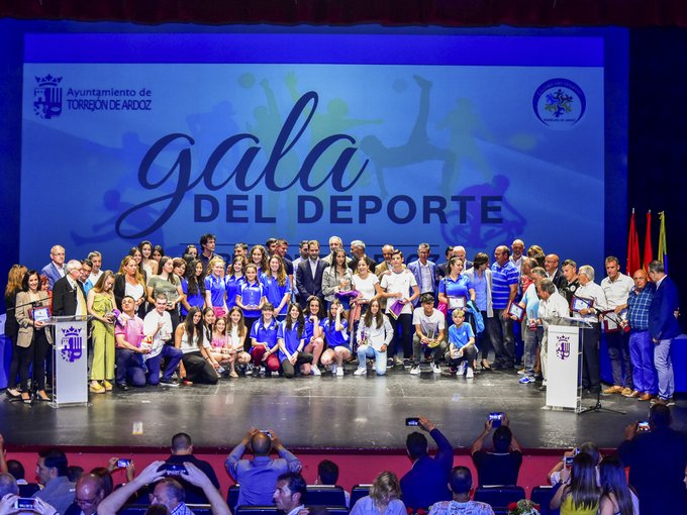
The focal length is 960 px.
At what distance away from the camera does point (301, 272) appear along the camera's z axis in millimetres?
11836

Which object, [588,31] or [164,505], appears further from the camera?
[588,31]

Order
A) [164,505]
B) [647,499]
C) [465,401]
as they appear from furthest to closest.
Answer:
1. [465,401]
2. [647,499]
3. [164,505]

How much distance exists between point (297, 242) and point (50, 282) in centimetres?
390

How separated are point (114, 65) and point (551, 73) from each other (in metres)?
6.14

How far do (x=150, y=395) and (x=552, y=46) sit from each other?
752cm

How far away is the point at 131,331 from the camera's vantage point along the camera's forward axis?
10.4m

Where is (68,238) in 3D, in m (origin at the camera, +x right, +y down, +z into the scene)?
(-3.88, -0.26, 13.54)

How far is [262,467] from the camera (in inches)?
225

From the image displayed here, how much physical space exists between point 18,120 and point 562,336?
8241 millimetres

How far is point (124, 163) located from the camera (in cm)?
1355

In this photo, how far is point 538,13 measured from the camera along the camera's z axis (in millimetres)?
9617

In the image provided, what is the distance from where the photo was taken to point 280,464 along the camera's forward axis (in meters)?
5.74

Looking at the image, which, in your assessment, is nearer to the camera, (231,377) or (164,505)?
(164,505)

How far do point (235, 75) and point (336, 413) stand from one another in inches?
245

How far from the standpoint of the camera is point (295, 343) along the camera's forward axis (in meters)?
11.3

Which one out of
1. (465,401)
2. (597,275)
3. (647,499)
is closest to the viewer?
(647,499)

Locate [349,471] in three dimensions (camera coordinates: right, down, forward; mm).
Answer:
(45, 1716, 7719)

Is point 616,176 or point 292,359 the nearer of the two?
point 292,359

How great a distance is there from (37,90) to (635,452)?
34.0 ft

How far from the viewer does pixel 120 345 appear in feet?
34.1

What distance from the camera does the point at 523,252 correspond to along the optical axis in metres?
13.3

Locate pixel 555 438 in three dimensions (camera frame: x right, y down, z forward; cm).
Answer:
(179, 153, 812)
